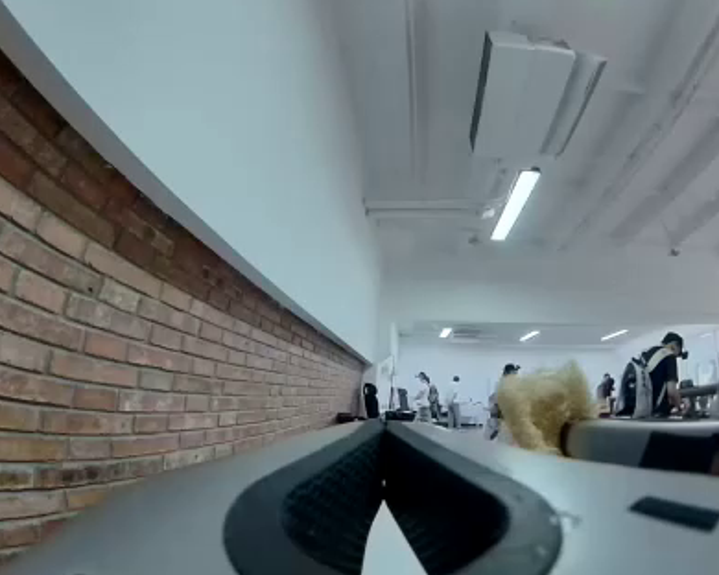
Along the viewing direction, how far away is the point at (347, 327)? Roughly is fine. about 219cm
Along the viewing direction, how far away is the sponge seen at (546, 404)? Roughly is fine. about 12cm
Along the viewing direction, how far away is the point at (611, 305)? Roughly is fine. about 340cm
